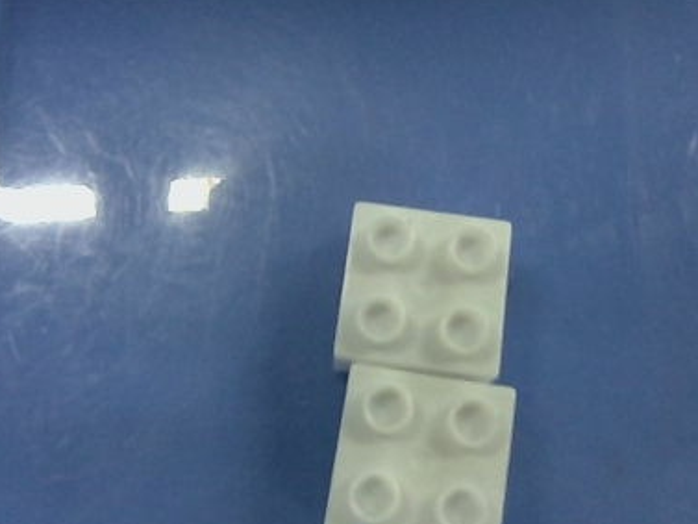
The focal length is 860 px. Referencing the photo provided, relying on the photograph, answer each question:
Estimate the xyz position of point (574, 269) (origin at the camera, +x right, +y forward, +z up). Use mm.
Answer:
(50, 188, -2)

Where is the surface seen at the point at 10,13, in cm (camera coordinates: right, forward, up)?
(-7.9, 20.1, 5.8)

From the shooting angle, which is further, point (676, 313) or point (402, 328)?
point (676, 313)

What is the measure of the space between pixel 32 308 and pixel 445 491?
0.094m

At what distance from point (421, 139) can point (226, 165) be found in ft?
0.146

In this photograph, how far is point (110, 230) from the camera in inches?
7.41

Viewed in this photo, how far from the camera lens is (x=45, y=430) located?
177mm

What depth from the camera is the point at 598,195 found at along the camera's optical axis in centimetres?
19.3

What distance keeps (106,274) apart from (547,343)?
0.096 meters

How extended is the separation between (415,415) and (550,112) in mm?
81

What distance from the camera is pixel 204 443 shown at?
177 mm

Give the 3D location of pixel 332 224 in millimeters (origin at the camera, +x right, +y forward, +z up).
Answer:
(-4, 190, 8)

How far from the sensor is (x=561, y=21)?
0.204m

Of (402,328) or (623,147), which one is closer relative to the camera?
(402,328)

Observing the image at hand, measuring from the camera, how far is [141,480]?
0.175 m

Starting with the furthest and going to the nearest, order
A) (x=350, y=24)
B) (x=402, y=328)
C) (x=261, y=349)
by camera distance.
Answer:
1. (x=350, y=24)
2. (x=261, y=349)
3. (x=402, y=328)

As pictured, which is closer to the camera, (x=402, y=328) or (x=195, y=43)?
(x=402, y=328)

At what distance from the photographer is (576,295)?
186mm

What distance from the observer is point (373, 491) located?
0.514 ft

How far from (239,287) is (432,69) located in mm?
68

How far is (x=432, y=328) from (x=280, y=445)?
0.041m

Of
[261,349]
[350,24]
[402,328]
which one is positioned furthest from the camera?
[350,24]

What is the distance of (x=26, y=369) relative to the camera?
18.0cm
